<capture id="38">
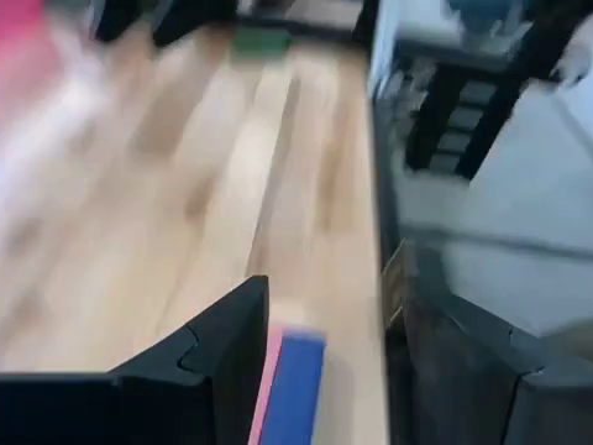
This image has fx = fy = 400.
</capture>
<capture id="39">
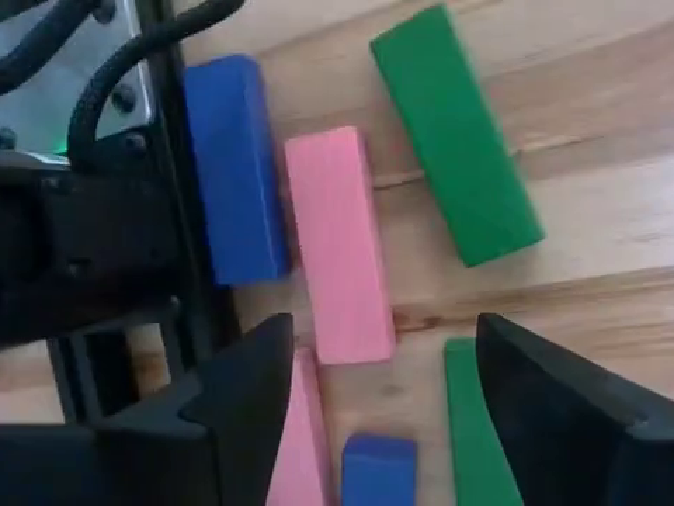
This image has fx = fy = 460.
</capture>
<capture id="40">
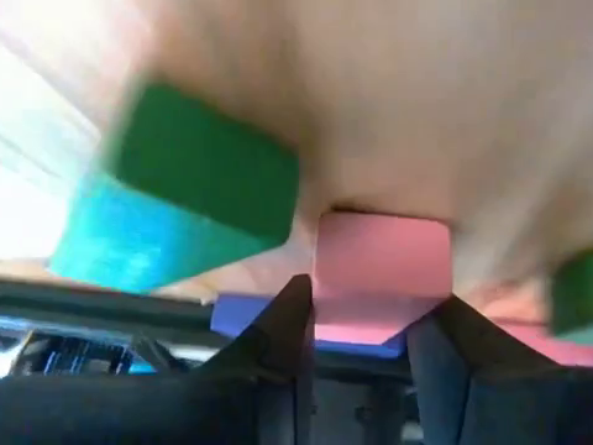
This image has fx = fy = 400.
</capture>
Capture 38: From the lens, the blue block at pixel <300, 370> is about 8.8 inches away.
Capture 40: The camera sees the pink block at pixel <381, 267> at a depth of 3.2 inches.
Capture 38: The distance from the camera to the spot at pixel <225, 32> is 22.3 inches.
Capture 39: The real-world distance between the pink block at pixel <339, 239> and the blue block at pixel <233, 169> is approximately 1.8 inches.
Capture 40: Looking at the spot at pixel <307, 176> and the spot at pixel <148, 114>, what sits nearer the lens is the spot at pixel <148, 114>.
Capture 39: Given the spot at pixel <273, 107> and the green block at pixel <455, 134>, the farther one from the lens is the spot at pixel <273, 107>.
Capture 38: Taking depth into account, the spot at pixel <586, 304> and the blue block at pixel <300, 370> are 62.3 inches apart.
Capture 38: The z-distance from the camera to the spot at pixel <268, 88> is 18.7 inches.
